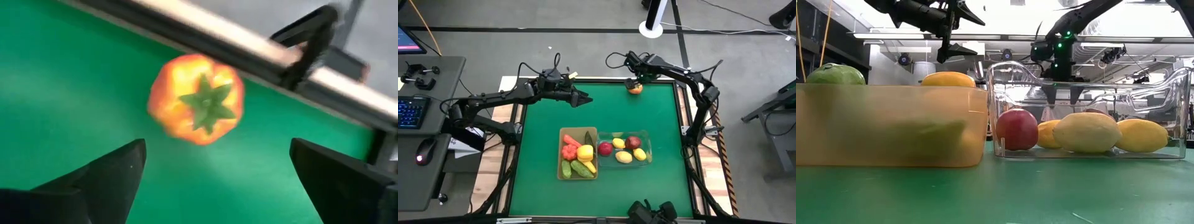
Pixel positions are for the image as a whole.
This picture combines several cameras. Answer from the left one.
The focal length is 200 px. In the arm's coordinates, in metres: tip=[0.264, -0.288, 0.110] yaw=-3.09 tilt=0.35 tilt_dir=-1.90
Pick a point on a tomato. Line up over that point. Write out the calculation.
Tomato: at (198, 101)
Spot straight below the gripper: (206, 132)
Gap right in the picture ~ -0.009 m
Gap up in the picture ~ 0.025 m
Picture right, in the arm's axes = (cos(yaw), sin(yaw)) = (cos(-3.09), sin(-3.09)) = (-0.999, -0.052)
Picture up, in the arm's axes = (-sin(yaw), cos(yaw)) = (0.052, -0.999)
Move = gap right * picture right + gap up * picture up = -0.009 * (-0.999, -0.052) + 0.025 * (0.052, -0.999) = (0.010, -0.025) m
New position = tip + move = (0.264, -0.288) + (0.010, -0.025) = (0.274, -0.313) m
Length of the move = sqrt(0.010**2 + (-0.025)**2) = 0.027 m
Already lined up (within 0.02 m)? 0.027 >= 0.02, so no
